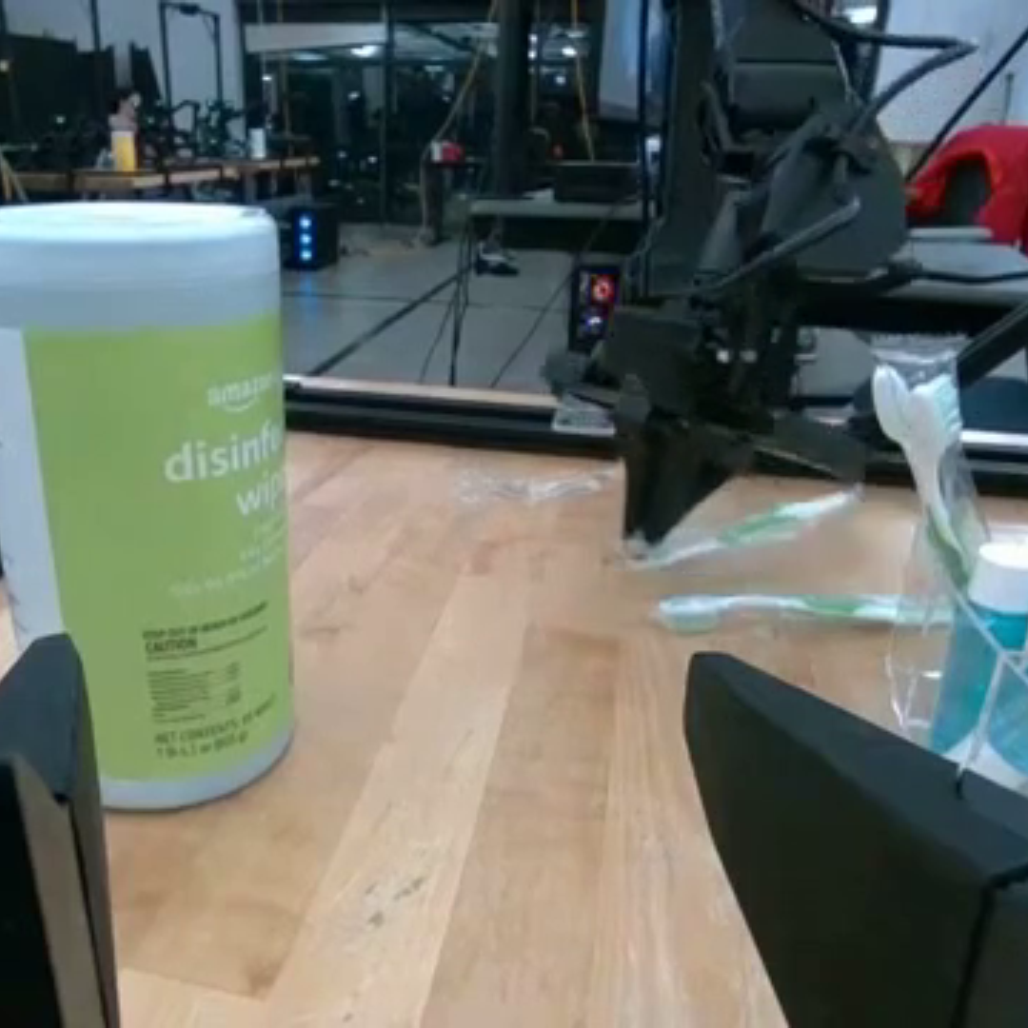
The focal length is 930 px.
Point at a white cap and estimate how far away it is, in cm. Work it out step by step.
Position in the image: (1009, 572)
Endpoints: (997, 612), (1014, 543)
Span in pixels = √((1014 − 997)² + (612 − 543)²) = 71 px
Real span ≈ 2.7 cm
Depth = focal length × real span / span in pixels = 930 × 2.7 / 71 = 35.4 cm
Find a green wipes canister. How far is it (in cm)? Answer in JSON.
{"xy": [118, 289], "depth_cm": 27.1}
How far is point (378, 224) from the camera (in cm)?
498.8
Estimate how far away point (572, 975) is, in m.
0.285
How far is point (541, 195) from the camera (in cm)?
135.7
